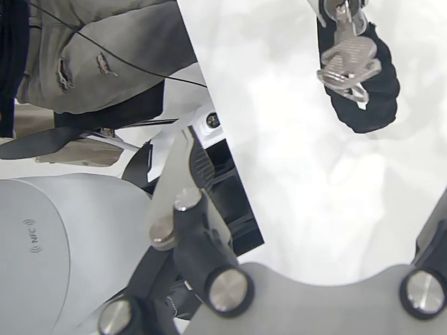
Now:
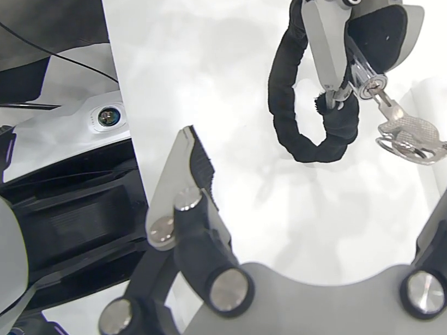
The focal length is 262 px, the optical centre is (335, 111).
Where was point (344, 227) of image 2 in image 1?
[417, 193]
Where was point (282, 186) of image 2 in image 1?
[350, 157]
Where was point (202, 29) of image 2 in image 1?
[260, 26]
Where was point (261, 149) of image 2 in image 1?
[326, 124]
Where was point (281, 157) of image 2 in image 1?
[344, 129]
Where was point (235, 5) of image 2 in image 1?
out of view
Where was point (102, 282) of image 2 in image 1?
hidden
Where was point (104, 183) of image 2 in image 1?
[221, 175]
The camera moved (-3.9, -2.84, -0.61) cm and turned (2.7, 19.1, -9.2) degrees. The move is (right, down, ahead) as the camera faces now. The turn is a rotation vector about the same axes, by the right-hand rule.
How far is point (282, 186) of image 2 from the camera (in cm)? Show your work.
In image 1: (350, 157)
Lens distortion: small
Corrected for the turn = (350, 157) rotated by (-2.7, -19.1, 9.2) degrees = (252, 167)
Disparity in x = 252 - 282 = -30 px
Pixels from centre = 252 - 335 = -83 px
Depth = (focal length * move right - pixels from centre * move ahead) / disparity = (262 * (-3.9) - (-83) * (-0.61)) / (-30) = (-1021.8 - 50.63) / (-30) = -1072.43 / (-30) = 35.7 cm
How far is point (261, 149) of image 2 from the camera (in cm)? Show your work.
In image 1: (326, 124)
Lens distortion: small
Corrected for the turn = (326, 124) rotated by (-2.7, -19.1, 9.2) degrees = (231, 129)
Disparity in x = 231 - 261 = -30 px
Pixels from centre = 231 - 335 = -104 px
Depth = (focal length * move right - pixels from centre * move ahead) / disparity = (262 * (-3.9) - (-104) * (-0.61)) / (-30) = (-1021.8 - 63.44) / (-30) = -1085.24 / (-30) = 36.2 cm
